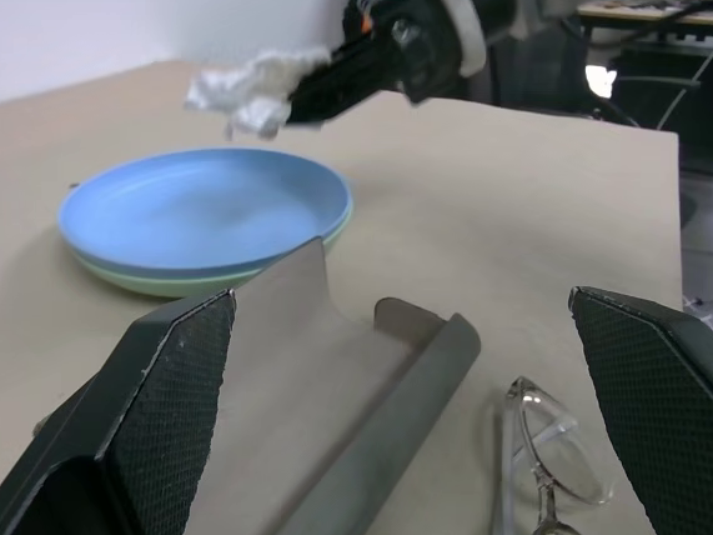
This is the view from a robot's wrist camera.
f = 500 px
Kindly provide the distance between the light green plate @ (x=127, y=281) and the point at (x=461, y=389). (in cm)
17.8 centimetres.
So how far away from us is the point at (x=476, y=358) in this picture? (in cm)
23.5 centimetres.
depth of the light green plate @ (x=127, y=281)
(in cm)
25.8 centimetres.
Please verify whether the lens is less than 67 centimetres from the point at (x=607, y=236). Return a boolean.
True
